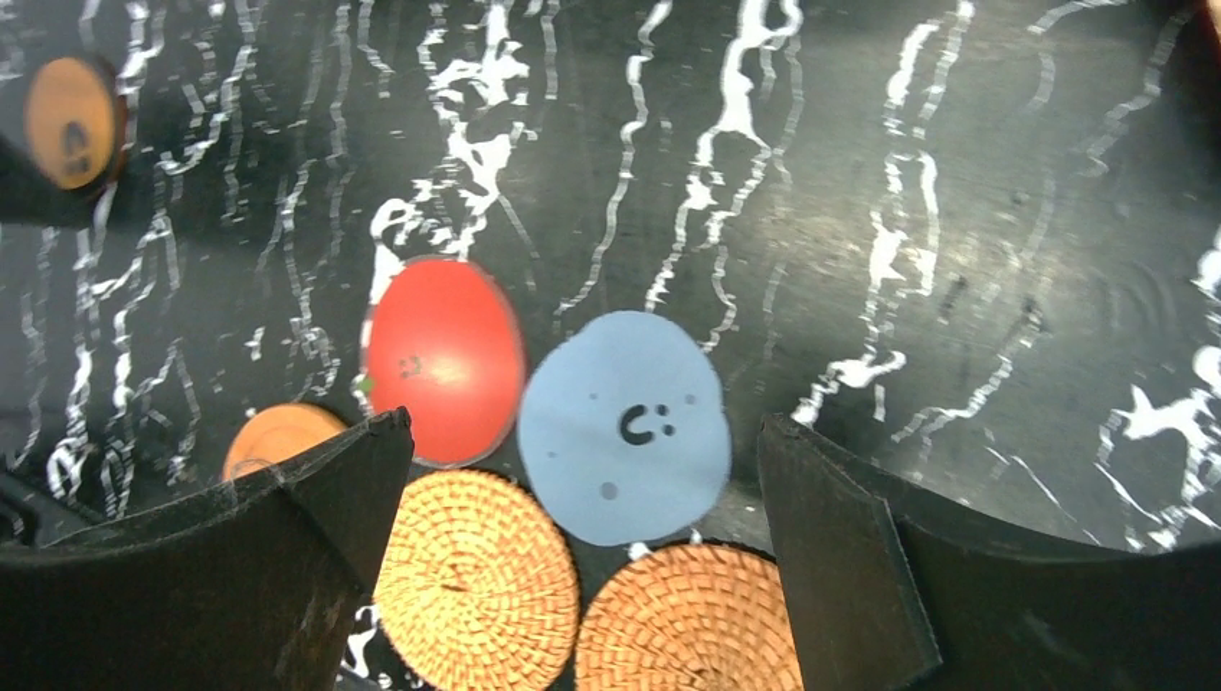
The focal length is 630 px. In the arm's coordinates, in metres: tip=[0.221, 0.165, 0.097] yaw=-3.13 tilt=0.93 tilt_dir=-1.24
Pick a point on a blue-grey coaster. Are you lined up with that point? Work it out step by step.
Blue-grey coaster: pixel (621, 421)
Going straight down, the gripper lands at: (675, 397)
Error right in the image ~ -0.020 m
Error up in the image ~ -0.009 m
Image right, in the arm's axes = (cos(yaw), sin(yaw)) = (cos(-3.13), sin(-3.13)) = (-1.000, -0.012)
Image up, in the arm's axes = (-sin(yaw), cos(yaw)) = (0.012, -1.000)
Move = error right * image right + error up * image up = -0.020 * (-1.000, -0.012) + (-0.009) * (0.012, -1.000) = (0.020, 0.009) m
New position = tip + move = (0.221, 0.165) + (0.020, 0.009) = (0.241, 0.174) m
Distance to move = sqrt(0.020**2 + 0.009**2) = 0.022 m
Lined up (within 0.02 m)? 0.022 >= 0.02, so no
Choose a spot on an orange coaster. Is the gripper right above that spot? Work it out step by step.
Orange coaster: pixel (290, 428)
Going straight down, the gripper lands at: (675, 397)
Error right in the image ~ -0.181 m
Error up in the image ~ -0.018 m
Image right, in the arm's axes = (cos(yaw), sin(yaw)) = (cos(-3.13), sin(-3.13)) = (-1.000, -0.012)
Image up, in the arm's axes = (-sin(yaw), cos(yaw)) = (0.012, -1.000)
Move = error right * image right + error up * image up = -0.181 * (-1.000, -0.012) + (-0.018) * (0.012, -1.000) = (0.181, 0.020) m
New position = tip + move = (0.221, 0.165) + (0.181, 0.020) = (0.402, 0.185) m
Distance to move = sqrt(0.181**2 + 0.020**2) = 0.182 m
Lined up (within 0.02 m)? 0.182 >= 0.02, so no
